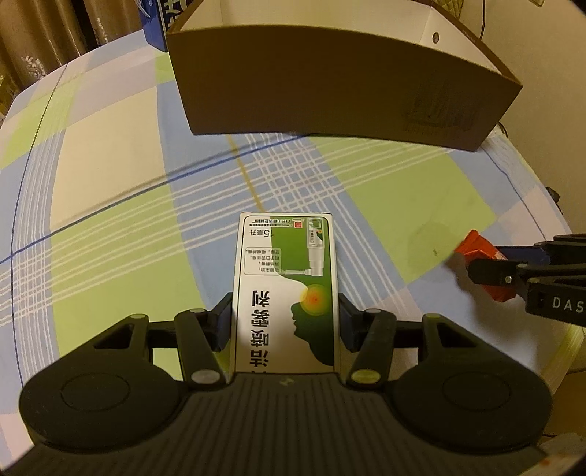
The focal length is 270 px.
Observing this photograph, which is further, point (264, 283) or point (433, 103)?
point (433, 103)

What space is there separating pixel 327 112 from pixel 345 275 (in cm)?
15.0

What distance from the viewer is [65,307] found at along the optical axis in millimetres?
177

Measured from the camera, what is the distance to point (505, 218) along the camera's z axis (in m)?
0.233

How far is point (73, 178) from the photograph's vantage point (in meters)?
0.234

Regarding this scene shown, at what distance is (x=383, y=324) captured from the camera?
9.0 cm

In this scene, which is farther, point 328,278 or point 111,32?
point 111,32

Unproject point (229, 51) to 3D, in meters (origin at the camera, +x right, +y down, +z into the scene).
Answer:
(-0.044, -0.140, 0.175)

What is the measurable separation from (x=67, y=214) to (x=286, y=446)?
0.293m

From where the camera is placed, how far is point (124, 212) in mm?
220

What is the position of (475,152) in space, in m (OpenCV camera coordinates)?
(0.240, -0.102, 0.275)

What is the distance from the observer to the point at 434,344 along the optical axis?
70 mm

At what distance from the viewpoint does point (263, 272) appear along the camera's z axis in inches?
5.53

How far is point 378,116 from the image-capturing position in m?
0.241

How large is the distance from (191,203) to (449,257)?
23.3 centimetres

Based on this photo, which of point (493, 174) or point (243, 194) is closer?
point (243, 194)

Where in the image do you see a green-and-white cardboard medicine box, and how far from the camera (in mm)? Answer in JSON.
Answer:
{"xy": [287, 289], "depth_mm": 137}

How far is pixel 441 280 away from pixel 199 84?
26.6 centimetres
